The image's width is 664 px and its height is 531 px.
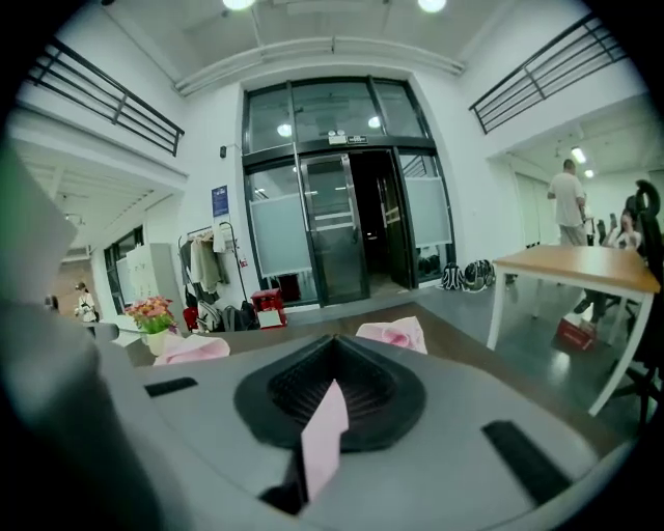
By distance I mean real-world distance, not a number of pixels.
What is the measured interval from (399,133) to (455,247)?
2.37 meters

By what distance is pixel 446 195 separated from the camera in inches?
94.20

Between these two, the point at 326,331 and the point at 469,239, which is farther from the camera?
the point at 469,239

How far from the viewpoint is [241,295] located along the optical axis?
212.3 centimetres

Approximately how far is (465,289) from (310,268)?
251.2cm

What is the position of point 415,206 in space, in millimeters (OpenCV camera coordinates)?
(1437, -907, 2460)

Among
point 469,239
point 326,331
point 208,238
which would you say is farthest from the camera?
point 469,239

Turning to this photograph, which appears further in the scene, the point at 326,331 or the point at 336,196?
the point at 336,196

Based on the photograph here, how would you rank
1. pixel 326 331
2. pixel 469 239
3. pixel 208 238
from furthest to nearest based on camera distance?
pixel 469 239 → pixel 208 238 → pixel 326 331

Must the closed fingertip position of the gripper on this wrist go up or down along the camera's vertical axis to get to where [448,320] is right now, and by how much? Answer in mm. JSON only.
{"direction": "down", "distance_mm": 634}

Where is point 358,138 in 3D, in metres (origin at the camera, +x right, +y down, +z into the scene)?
(0.425, -1.987, 2.186)

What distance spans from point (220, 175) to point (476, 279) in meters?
4.24

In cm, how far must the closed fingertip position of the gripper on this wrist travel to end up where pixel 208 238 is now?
226.6

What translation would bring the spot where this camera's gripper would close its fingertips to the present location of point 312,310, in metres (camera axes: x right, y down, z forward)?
(-0.308, 0.765, 2.297)

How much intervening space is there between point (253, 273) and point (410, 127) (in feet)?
12.98

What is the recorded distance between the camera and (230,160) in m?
1.94

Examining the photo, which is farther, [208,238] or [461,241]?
[461,241]

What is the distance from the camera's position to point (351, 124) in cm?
231.6

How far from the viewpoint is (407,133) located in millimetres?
2355

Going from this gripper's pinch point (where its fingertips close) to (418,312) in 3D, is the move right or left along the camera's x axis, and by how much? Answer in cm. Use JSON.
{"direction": "right", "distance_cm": 28.0}

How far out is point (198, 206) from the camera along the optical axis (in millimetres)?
1980

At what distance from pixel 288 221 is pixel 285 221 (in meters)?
0.05

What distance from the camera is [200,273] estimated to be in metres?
1.60

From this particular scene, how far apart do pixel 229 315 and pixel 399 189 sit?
3.09 m

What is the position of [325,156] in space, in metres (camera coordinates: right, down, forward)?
(-0.120, -1.679, 2.280)

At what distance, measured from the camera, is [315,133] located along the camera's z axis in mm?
2309

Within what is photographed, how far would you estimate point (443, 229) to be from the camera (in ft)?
8.24
